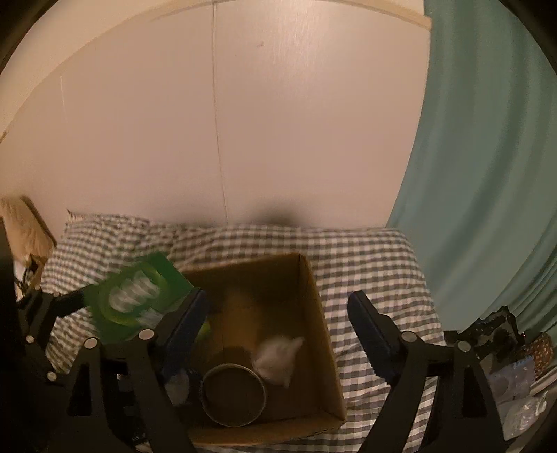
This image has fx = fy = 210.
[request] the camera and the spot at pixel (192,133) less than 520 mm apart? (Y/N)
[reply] Y.
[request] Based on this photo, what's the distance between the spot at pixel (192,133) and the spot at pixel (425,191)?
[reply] Approximately 47.1 cm.
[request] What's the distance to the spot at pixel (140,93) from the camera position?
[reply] Looks like 24.9 cm.
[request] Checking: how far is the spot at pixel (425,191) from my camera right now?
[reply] Approximately 38.0 cm.
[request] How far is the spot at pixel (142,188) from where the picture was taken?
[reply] The spot at pixel (142,188) sits about 37.7 cm away.
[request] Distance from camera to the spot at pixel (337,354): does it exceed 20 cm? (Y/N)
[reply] Y.
